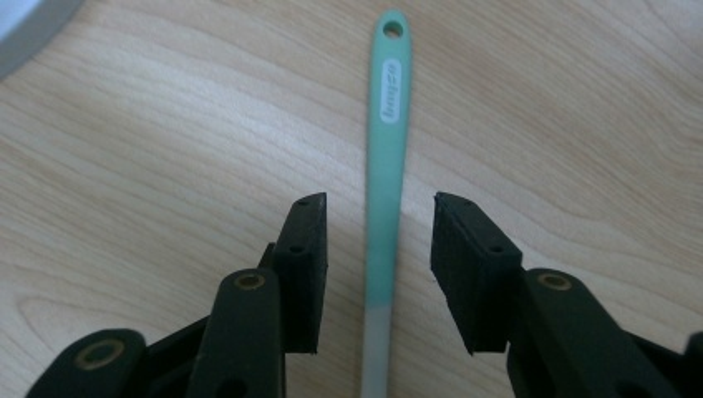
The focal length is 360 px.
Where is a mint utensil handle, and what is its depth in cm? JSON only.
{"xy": [385, 150], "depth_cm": 13.2}
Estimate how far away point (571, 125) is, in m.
0.141
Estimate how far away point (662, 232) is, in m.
0.139
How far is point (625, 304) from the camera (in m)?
0.136
